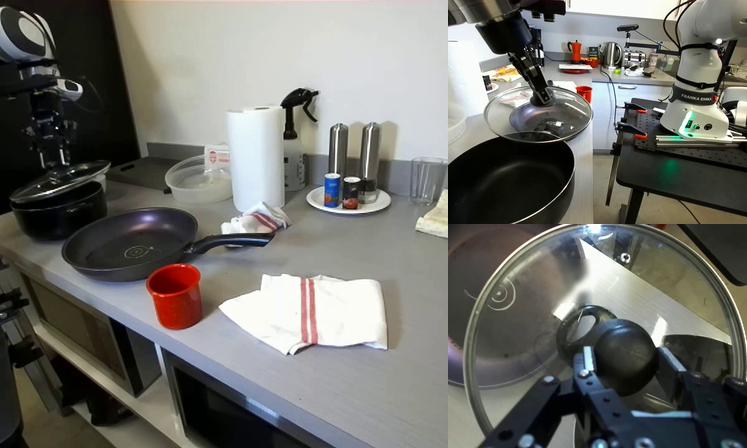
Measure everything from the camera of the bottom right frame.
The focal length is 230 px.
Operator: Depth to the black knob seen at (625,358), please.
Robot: Approximately 15.2 cm.
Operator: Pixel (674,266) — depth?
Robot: Approximately 22.6 cm.
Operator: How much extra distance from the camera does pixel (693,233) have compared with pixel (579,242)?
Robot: Approximately 13.6 cm.
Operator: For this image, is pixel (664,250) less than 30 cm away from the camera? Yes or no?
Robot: Yes.
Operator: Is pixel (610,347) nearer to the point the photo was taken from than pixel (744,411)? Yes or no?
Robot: No.
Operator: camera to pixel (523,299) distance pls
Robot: Approximately 21.0 cm.
